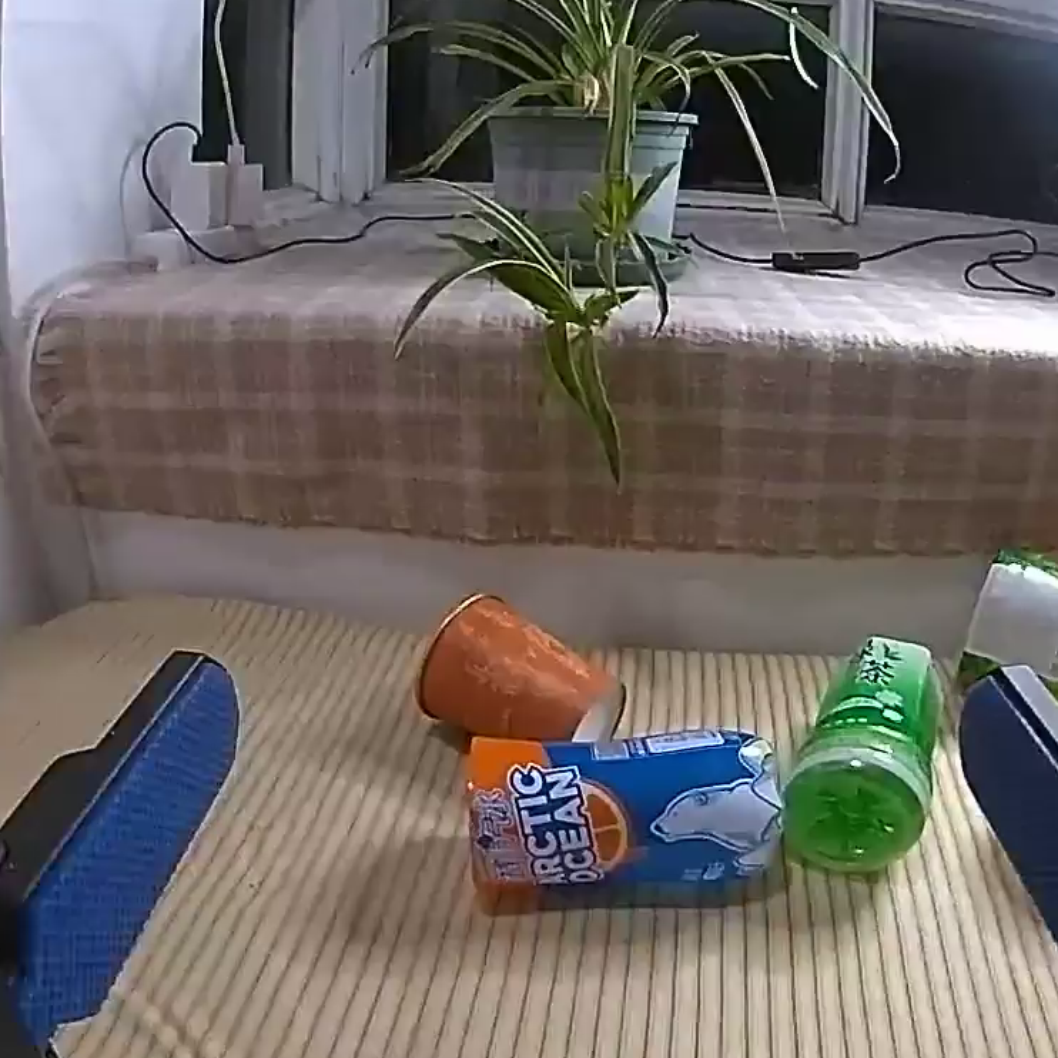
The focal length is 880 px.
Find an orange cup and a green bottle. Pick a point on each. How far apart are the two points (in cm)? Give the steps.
Orange cup: pixel (496, 678), depth ≈ 39.3 cm
Green bottle: pixel (860, 780), depth ≈ 32.3 cm
Difference across the image ≈ 15.5 cm
Depth difference = 39.3 - 32.3 = 7.0 cm
Distance = √(difference across the image² + depth difference²) = √(15.5² + 7.0²) = 17.0 cm
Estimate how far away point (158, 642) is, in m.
0.474
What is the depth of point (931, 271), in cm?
68.2
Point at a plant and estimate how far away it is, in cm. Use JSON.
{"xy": [583, 47], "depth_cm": 55.2}
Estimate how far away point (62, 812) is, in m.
0.069
